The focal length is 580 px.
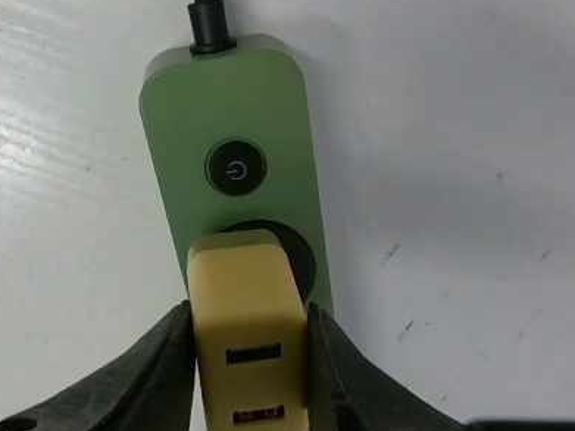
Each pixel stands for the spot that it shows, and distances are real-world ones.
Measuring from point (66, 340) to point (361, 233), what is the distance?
0.378ft

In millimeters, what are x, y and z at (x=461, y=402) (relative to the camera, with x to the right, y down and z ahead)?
(76, 82, 250)

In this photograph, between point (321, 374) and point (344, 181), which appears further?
point (344, 181)

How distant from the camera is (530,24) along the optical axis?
0.611ft

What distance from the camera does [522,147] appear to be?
20.4 cm

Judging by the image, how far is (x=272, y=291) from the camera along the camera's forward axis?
0.439 ft

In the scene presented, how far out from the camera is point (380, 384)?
0.092 meters

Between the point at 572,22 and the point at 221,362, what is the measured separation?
16.0 centimetres

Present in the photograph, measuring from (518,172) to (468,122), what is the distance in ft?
0.093

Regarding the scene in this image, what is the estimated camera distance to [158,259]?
0.660 ft

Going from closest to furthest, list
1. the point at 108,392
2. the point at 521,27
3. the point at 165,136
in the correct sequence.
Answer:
the point at 108,392
the point at 165,136
the point at 521,27

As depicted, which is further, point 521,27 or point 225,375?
point 521,27

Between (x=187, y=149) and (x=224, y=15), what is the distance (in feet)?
0.126

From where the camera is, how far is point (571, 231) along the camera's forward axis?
8.71 inches

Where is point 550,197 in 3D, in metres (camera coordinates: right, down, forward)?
(0.096, -0.006, 0.214)

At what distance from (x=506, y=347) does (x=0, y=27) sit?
0.219 m

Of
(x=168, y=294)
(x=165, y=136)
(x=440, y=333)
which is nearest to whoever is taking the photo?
(x=165, y=136)

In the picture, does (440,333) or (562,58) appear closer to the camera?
(562,58)

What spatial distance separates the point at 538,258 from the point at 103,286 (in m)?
0.164

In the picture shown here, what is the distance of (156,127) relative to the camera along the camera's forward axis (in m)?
0.155

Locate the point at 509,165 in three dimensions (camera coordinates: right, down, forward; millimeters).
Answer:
(78, -17, 206)

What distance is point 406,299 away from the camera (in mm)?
225

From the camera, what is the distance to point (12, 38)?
166 mm
